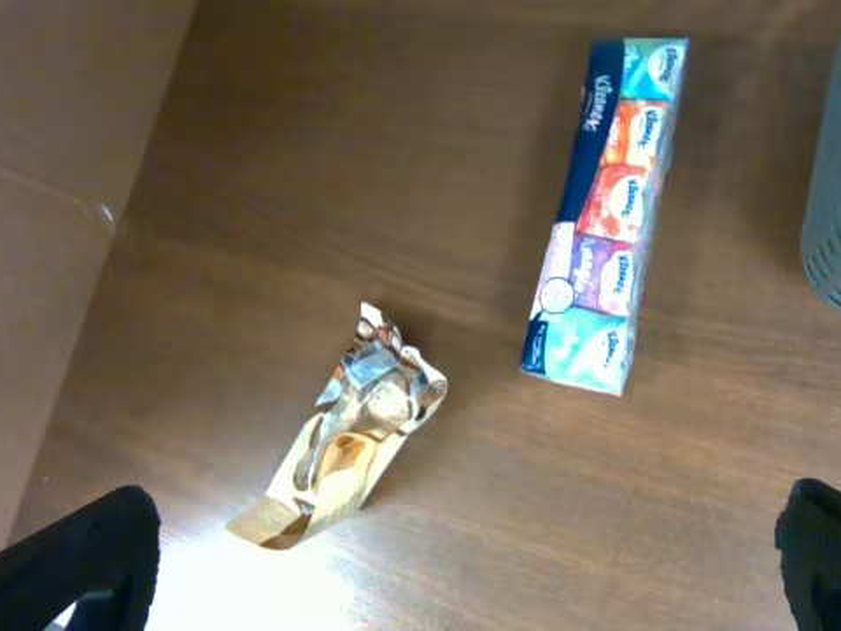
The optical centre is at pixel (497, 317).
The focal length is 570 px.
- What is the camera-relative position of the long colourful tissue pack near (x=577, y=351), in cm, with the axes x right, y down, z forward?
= 5.7, 2.4, 39.7
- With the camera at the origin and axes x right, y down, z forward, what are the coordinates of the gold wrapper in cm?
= -8.7, 6.0, 43.8
